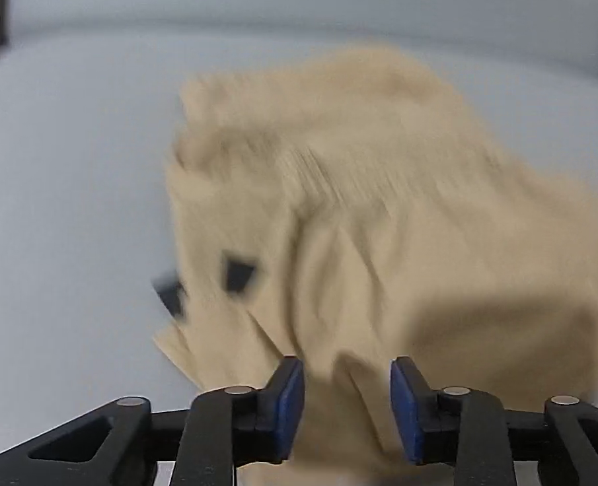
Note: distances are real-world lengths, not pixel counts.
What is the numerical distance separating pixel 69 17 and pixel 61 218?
1.374 ft

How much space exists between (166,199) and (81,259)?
0.077m

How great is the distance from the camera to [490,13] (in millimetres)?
565

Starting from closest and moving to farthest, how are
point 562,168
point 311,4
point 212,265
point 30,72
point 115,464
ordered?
point 115,464, point 212,265, point 562,168, point 30,72, point 311,4

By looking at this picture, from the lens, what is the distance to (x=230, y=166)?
331 mm

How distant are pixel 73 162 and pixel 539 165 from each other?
40.5cm

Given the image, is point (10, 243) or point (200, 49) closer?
point (10, 243)

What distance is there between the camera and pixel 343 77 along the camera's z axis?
0.419 meters

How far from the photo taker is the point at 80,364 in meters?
0.255

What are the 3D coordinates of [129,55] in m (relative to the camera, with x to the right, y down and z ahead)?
(-0.194, -0.211, 0.508)

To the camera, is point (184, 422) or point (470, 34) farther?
point (470, 34)

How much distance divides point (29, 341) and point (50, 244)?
77 mm

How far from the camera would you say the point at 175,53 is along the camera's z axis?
51.2 centimetres

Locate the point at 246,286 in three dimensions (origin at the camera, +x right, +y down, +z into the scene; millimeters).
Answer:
(-27, 23, 255)

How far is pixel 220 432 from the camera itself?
0.279 feet

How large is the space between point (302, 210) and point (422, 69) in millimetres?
228

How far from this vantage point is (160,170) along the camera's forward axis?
0.371 meters

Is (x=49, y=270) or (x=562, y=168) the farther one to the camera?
(x=562, y=168)

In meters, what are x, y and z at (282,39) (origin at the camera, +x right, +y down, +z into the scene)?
(-0.023, -0.242, 0.552)

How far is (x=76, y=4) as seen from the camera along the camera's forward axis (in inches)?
22.74

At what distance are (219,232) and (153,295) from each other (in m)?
0.059

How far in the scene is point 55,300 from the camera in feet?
0.929

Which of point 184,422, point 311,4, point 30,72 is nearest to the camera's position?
point 184,422
